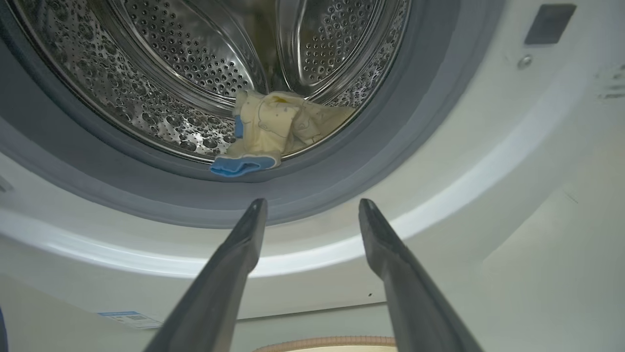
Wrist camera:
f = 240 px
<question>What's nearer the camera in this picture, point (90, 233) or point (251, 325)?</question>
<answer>point (90, 233)</answer>
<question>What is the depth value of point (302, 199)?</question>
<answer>approximately 227 mm</answer>
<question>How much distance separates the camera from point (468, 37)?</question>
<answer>approximately 131 mm</answer>
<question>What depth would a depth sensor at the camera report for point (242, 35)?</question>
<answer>approximately 442 mm</answer>
